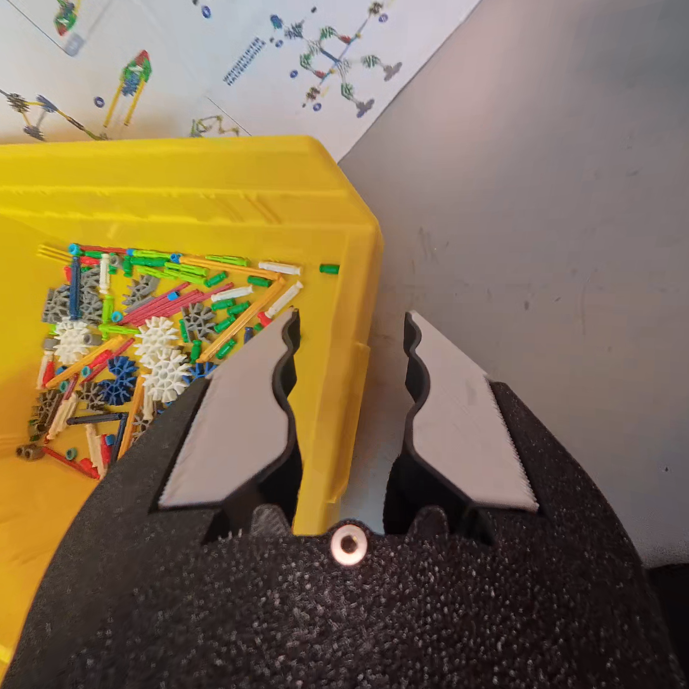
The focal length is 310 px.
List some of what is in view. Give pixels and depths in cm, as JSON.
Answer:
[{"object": "white instruction sheet", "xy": [224, 55], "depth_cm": 26.4}, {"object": "blue connector", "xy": [121, 373], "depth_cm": 24.2}, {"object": "yellow plastic bin", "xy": [361, 232], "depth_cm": 15.9}]

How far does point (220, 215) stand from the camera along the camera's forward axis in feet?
0.582

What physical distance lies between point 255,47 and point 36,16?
13.5 cm

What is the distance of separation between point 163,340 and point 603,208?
296 mm

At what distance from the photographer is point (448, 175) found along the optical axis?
0.201 m

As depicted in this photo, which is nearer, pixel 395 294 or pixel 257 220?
pixel 257 220

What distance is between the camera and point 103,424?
0.253m

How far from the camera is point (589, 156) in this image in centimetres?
17.8

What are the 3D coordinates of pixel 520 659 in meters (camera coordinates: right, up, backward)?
(0.023, -0.041, -0.040)

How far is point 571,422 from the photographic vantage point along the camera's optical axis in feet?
0.543

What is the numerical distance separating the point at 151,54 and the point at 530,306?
0.320 metres

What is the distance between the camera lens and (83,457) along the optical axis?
25.5 cm

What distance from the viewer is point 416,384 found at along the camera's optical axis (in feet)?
0.350

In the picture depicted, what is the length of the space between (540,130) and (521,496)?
0.723 feet

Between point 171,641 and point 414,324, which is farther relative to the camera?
point 414,324

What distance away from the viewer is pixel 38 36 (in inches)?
7.76

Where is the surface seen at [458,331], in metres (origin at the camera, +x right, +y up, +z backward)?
(0.070, 0.008, -0.188)

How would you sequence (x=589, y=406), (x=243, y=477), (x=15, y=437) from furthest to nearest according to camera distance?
(x=15, y=437) > (x=589, y=406) > (x=243, y=477)
